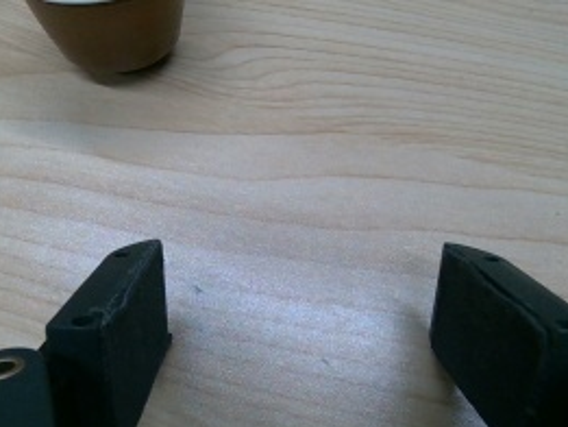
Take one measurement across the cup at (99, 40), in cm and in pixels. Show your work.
Actual span ≈ 3.4 cm
Edges: (53, 40), (177, 40)
Apparent span = 177 - 53 = 124 px
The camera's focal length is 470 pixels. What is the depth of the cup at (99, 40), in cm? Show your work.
Distance from the camera = focal length · actual span / apparent span = 470 · 3.4 / 124 = 12.9 cm
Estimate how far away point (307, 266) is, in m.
0.115
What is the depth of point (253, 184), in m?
0.127
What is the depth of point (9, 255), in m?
0.116
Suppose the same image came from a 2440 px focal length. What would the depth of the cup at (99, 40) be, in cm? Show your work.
Distance from the camera = focal length · actual span / apparent span = 2440 · 3.4 / 124 = 66.9 cm
